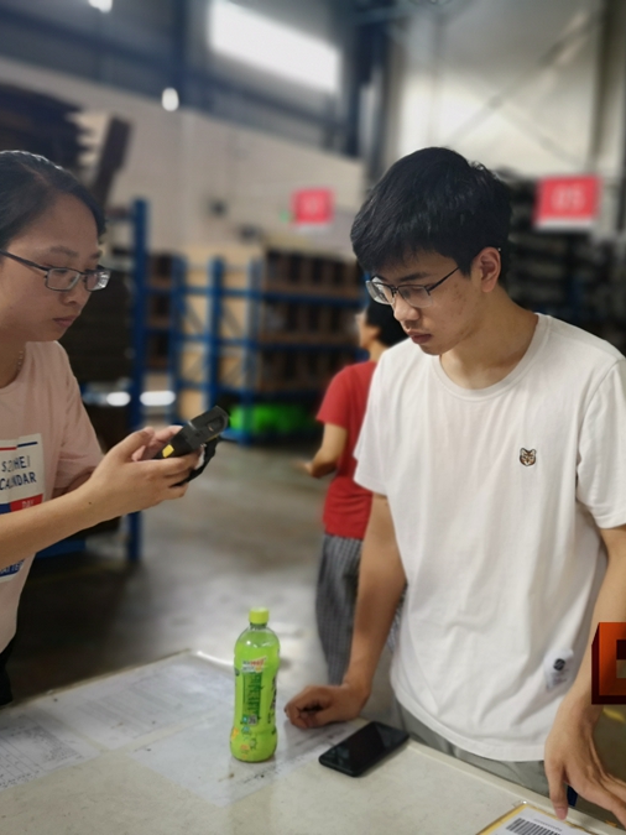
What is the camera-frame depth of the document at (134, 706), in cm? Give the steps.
Opposite edges: (61, 721), (232, 671)
Physical span across the view ≈ 30.3 cm
Span in pixels = √((232 - 61)² + (721 - 671)²) = 178 px
Focal length ≈ 870 px
Depth = focal length · physical span / span in pixels = 870 · 30.3 / 178 = 148.1 cm
